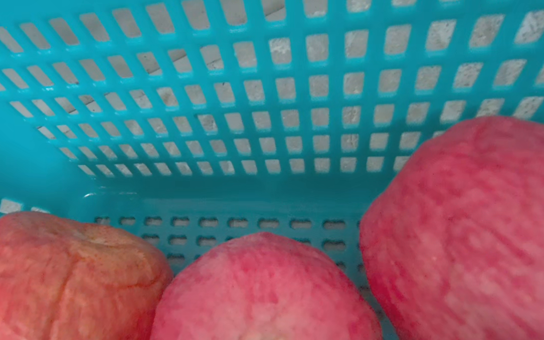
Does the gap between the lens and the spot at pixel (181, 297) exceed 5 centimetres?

yes

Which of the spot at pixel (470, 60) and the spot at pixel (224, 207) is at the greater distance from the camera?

the spot at pixel (224, 207)

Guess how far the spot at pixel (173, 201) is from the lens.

17.6 centimetres

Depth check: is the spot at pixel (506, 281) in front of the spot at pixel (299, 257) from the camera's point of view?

yes

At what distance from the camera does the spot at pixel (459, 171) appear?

9.1 centimetres

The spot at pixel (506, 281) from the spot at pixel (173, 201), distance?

14.4 centimetres

